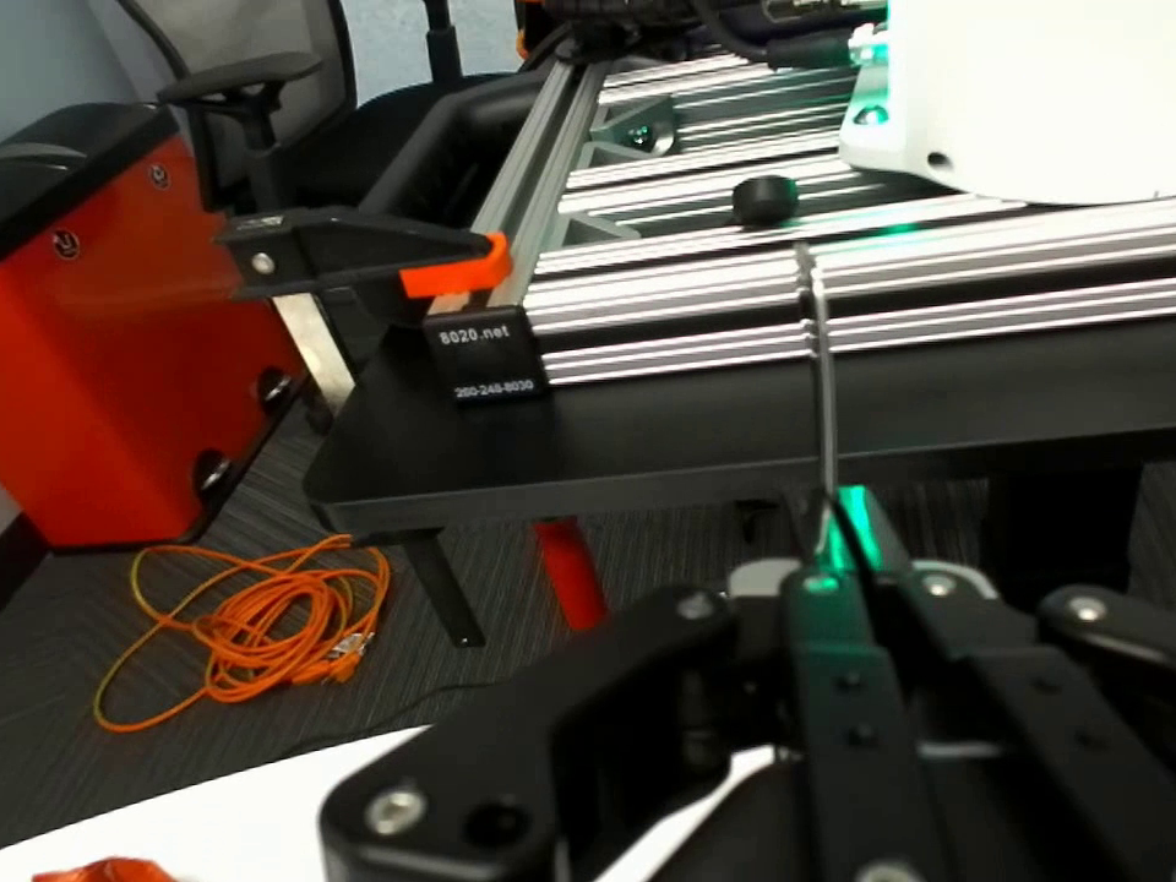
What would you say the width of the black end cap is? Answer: The black end cap has a width of 3.8 centimetres.
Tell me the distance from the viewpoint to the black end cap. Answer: The black end cap is at a depth of 32.7 centimetres.
